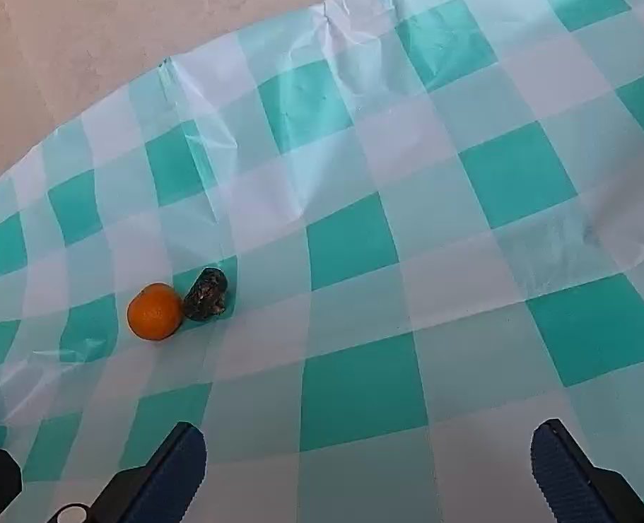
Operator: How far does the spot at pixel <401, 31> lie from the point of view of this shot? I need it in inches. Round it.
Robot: Around 11 inches
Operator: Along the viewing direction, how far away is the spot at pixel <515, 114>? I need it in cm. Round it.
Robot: Around 25 centimeters
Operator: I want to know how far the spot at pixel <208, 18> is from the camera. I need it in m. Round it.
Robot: Around 0.66 meters
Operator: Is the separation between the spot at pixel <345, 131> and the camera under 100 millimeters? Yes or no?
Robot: No
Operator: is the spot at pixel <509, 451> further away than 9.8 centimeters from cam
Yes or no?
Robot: Yes
